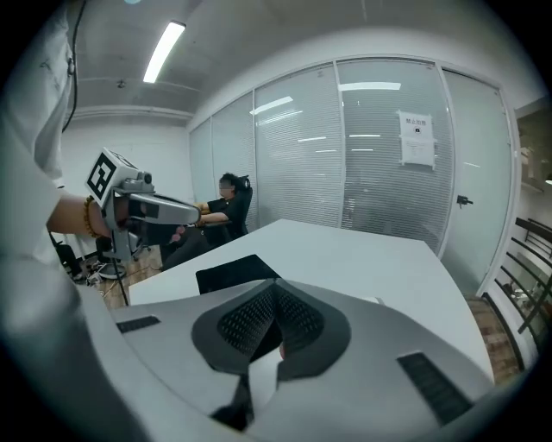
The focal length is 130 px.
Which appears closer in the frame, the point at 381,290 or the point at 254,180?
the point at 381,290

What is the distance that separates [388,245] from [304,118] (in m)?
1.398

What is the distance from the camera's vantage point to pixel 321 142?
3.914ft

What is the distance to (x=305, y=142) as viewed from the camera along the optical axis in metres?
1.281

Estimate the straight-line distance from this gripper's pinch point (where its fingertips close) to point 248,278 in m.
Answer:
0.325

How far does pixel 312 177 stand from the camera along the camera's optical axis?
133.2 centimetres

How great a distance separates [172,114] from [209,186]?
6.448 feet

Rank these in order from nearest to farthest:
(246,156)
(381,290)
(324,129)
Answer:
(381,290), (324,129), (246,156)

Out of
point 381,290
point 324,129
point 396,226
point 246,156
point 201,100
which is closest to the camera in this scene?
point 381,290

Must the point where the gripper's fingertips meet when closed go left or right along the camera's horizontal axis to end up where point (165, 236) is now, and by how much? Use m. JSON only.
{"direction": "left", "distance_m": 0.181}

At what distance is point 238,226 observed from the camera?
133.1 centimetres

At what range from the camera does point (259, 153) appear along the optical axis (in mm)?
1637

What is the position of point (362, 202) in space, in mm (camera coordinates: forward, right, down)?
(1105, 815, -118)

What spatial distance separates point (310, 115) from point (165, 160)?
3170mm

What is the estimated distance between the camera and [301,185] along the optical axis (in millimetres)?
1423

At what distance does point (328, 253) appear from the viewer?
0.532m

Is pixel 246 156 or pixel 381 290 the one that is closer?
pixel 381 290

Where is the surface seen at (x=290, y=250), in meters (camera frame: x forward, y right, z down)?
(0.567, 0.063, 0.157)

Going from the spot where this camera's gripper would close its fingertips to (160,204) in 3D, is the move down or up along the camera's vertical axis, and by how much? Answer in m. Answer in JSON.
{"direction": "up", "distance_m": 0.068}

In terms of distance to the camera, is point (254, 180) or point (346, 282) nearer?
point (346, 282)

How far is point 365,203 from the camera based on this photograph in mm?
1094

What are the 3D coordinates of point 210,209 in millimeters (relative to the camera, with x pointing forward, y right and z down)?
(1535, -804, -71)

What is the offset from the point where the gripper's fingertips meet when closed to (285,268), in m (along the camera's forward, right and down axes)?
(0.345, 0.043, 0.137)

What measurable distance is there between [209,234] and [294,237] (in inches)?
31.98

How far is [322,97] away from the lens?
105.2cm

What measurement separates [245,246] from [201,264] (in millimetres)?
217

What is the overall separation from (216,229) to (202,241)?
0.182m
